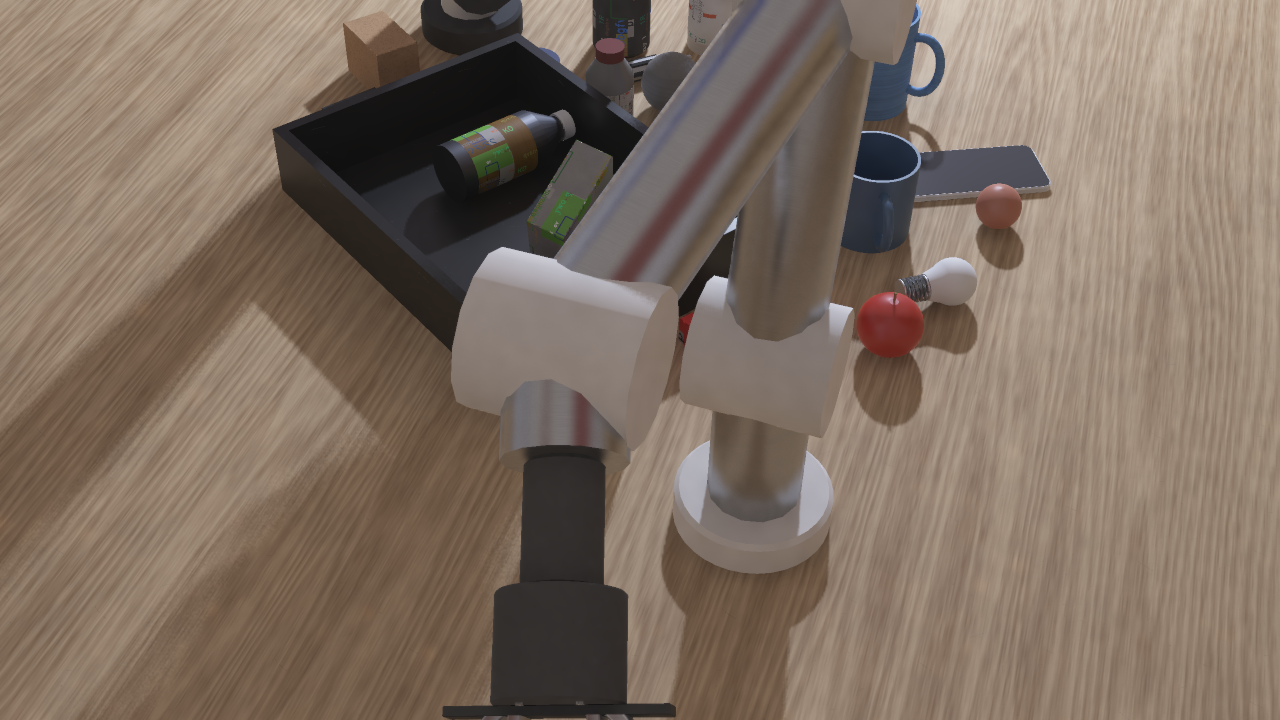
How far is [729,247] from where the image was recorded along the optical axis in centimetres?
145.3

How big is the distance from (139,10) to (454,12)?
1.275ft

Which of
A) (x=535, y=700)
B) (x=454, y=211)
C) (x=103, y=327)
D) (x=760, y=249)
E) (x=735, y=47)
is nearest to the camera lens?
(x=535, y=700)

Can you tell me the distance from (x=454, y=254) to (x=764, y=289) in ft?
1.651

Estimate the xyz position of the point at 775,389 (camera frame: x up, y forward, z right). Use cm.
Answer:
(-2.1, 111.6, 9.7)

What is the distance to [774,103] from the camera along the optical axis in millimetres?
957

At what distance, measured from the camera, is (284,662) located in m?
1.168

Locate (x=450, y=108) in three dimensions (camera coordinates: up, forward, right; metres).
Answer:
(0.270, 1.666, -0.203)

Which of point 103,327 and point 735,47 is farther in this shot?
point 103,327

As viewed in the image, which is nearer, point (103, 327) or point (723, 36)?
point (723, 36)

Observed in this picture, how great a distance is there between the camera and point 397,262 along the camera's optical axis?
4.700ft

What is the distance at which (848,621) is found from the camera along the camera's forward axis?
120.7 cm

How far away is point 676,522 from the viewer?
4.148 ft

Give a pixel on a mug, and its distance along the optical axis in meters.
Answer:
[881, 201], 1.481 meters

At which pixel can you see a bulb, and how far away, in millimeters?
[941,283], 1454 millimeters

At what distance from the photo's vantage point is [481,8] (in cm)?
175.3

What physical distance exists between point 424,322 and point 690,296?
249 millimetres

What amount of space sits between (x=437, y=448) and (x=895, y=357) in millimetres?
427

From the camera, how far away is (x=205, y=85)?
1.731 m
